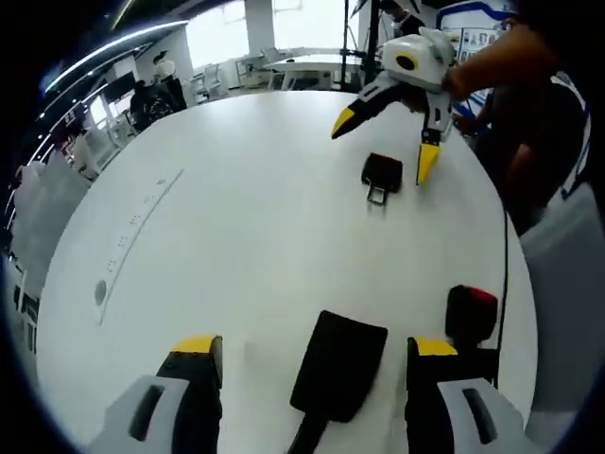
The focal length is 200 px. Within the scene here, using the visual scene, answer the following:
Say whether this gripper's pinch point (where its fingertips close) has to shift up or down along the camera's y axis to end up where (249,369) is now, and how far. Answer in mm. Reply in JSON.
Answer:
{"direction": "down", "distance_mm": 46}

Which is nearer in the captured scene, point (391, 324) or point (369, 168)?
point (391, 324)

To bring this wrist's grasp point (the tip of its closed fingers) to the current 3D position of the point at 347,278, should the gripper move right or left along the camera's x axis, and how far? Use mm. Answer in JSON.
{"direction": "right", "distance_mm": 29}

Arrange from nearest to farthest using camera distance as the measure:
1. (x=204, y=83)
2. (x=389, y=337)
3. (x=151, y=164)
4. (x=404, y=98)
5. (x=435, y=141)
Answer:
1. (x=389, y=337)
2. (x=435, y=141)
3. (x=404, y=98)
4. (x=151, y=164)
5. (x=204, y=83)

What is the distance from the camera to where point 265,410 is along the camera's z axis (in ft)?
0.37

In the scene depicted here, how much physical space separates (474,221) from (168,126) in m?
0.84

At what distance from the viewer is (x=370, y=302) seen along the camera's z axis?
163 millimetres

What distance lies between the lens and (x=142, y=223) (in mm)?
224

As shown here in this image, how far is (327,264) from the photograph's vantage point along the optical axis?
0.604ft

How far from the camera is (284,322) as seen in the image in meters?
0.16

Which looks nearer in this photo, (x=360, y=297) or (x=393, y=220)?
(x=360, y=297)

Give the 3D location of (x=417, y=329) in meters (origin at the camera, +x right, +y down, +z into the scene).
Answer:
(0.093, 0.078, 0.145)

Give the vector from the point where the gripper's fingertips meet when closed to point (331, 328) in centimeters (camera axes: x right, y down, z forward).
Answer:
(1.0, 0.2, 1.2)

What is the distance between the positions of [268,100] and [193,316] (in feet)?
1.87

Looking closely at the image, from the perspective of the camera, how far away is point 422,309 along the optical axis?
0.506 feet

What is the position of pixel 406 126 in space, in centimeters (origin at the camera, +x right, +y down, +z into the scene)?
(21.4, -25.6, 35.7)

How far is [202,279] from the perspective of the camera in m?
0.18

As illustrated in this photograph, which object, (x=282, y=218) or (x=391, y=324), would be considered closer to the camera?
(x=391, y=324)

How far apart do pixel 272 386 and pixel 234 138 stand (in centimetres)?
39.2

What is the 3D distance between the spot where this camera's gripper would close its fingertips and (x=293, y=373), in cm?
5.1

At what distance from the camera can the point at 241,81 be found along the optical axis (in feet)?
9.57

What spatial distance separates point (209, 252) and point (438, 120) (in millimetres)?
298

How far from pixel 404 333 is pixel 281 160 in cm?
26.7

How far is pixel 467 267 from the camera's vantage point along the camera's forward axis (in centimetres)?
17.3

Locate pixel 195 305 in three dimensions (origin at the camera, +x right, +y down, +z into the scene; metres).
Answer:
(-0.112, 0.063, 0.162)

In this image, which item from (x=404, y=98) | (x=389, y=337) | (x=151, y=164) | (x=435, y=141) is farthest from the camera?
(x=151, y=164)

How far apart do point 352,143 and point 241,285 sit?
10.77 inches
